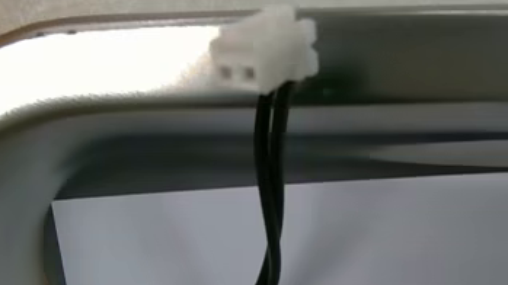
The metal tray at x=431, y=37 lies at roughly 0.07 metres from the camera.
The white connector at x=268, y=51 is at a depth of 0.07 metres.
